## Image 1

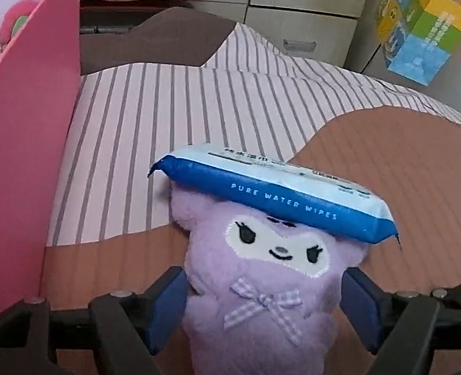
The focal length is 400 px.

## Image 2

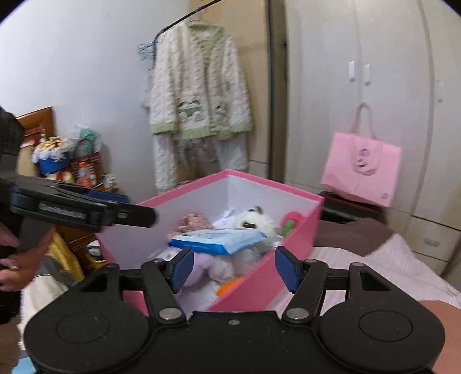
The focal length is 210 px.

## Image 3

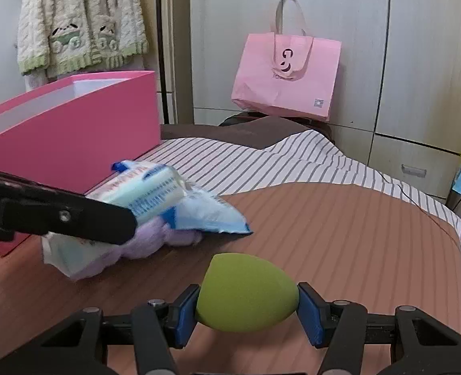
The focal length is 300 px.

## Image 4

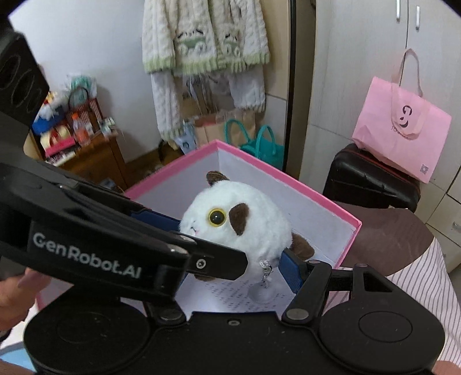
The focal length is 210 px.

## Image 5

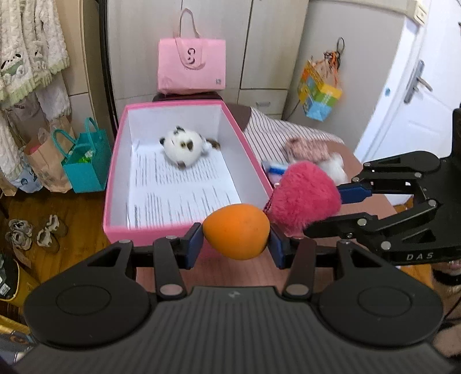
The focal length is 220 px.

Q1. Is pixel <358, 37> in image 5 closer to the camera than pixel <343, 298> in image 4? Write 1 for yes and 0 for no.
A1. 0

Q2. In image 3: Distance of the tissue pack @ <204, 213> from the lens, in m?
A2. 0.228

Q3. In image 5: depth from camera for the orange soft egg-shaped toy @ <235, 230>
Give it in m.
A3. 0.129

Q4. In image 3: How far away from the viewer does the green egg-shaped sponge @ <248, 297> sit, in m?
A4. 0.119

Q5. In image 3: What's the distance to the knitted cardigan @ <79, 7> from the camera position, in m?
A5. 0.885

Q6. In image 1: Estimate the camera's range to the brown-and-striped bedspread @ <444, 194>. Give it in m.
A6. 0.279

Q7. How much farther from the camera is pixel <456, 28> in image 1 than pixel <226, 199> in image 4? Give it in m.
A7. 0.494

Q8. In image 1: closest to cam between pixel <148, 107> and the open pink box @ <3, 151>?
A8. open pink box @ <3, 151>

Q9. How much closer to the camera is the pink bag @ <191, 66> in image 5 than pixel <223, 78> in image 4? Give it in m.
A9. 0.214

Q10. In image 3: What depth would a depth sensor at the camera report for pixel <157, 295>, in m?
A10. 0.198

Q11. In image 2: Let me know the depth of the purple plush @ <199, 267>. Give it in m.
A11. 0.271

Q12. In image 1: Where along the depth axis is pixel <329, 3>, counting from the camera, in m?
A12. 1.011

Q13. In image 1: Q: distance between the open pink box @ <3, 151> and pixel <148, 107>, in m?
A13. 0.180

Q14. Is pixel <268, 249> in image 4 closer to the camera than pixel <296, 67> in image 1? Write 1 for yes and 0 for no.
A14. 1

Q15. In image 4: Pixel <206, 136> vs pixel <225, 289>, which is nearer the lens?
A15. pixel <225, 289>

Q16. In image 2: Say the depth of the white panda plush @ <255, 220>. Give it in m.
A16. 0.330

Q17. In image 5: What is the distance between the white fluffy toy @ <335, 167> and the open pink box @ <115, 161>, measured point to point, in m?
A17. 0.409

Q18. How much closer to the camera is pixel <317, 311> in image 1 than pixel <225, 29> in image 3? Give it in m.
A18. 0.825

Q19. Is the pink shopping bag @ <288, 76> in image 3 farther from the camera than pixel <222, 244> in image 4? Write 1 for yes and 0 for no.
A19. 1

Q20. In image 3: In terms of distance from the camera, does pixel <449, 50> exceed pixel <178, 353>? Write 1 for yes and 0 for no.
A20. 1

